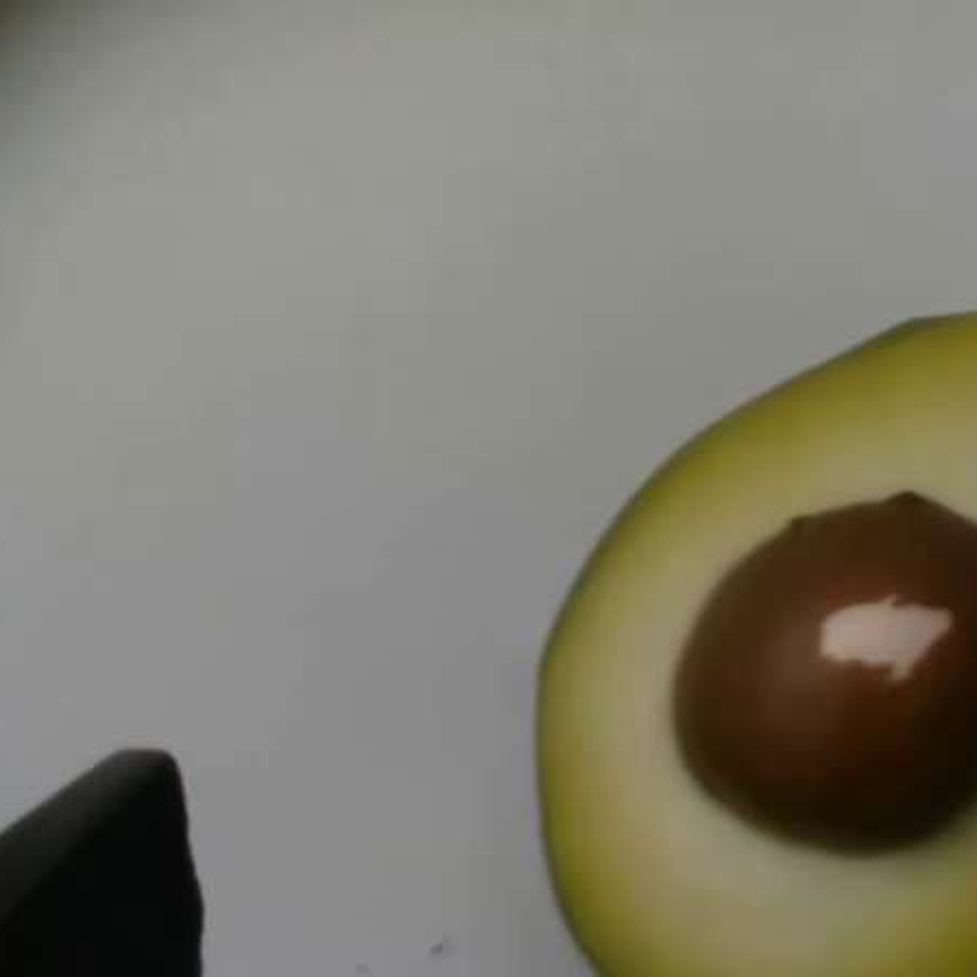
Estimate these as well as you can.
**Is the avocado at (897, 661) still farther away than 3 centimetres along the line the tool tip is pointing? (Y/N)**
N

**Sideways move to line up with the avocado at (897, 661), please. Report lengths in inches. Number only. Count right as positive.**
0.8

